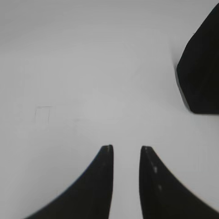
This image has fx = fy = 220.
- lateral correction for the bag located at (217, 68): Right.
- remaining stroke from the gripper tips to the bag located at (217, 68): 24.2 centimetres.
